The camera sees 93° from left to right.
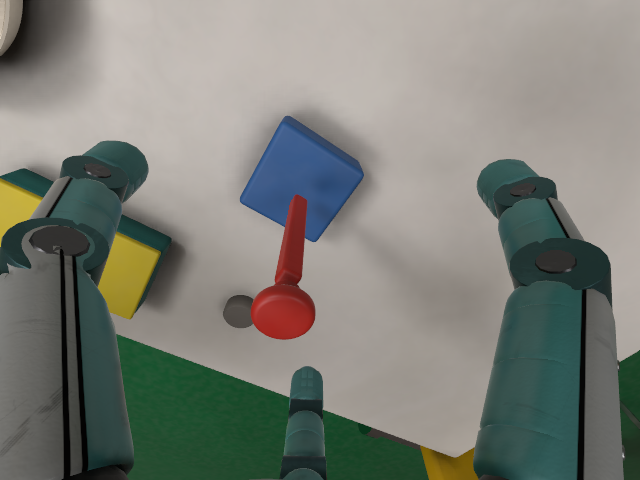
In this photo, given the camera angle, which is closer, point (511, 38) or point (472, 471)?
point (511, 38)

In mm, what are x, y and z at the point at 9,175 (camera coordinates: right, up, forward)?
(-340, 71, 331)

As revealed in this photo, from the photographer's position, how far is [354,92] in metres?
0.316

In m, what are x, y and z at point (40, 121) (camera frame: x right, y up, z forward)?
(-0.304, 0.129, 0.328)

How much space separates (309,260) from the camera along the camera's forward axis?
1.386 ft

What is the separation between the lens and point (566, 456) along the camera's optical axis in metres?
0.043

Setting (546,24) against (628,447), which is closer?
(546,24)

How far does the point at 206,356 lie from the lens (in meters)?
0.521

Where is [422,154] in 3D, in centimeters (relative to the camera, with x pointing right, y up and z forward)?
(11.9, 9.9, 34.9)

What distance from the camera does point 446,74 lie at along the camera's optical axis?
1.012 feet

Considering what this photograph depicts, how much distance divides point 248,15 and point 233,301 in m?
0.345

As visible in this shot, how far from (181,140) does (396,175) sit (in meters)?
0.251

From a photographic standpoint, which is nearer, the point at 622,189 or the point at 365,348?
the point at 622,189

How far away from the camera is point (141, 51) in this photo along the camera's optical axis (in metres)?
0.297

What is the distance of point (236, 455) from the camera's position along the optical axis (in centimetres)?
218.9

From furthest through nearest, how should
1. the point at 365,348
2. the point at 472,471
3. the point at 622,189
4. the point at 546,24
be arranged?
1. the point at 472,471
2. the point at 365,348
3. the point at 622,189
4. the point at 546,24

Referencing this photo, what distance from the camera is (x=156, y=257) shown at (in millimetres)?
367

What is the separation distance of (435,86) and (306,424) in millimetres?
326

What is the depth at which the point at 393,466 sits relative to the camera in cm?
228.8

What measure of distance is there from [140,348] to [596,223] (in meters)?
1.897

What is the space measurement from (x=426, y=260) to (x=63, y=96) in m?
0.467

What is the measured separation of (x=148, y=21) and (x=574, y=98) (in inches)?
17.20

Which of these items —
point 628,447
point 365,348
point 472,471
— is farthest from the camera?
point 628,447
